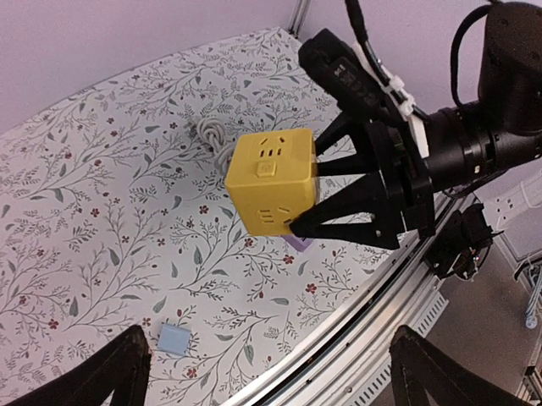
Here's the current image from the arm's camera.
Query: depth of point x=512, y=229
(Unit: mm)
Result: 595 mm
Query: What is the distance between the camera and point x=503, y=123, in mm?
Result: 133 mm
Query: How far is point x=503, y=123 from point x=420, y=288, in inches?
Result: 18.3 in
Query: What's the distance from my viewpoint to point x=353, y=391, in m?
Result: 0.394 m
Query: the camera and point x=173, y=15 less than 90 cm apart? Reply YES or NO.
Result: YES
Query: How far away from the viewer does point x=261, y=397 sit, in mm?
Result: 373 mm
